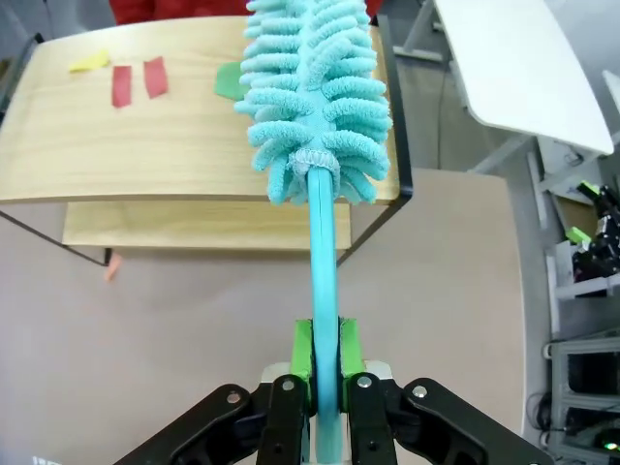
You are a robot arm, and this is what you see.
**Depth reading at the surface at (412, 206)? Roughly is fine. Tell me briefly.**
Estimated at 651 millimetres.

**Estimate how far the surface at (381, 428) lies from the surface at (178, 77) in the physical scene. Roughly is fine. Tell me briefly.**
Roughly 308 millimetres.

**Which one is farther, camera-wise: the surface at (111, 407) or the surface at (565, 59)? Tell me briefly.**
That's the surface at (565, 59).

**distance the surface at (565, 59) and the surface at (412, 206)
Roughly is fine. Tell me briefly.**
Roughly 948 millimetres.

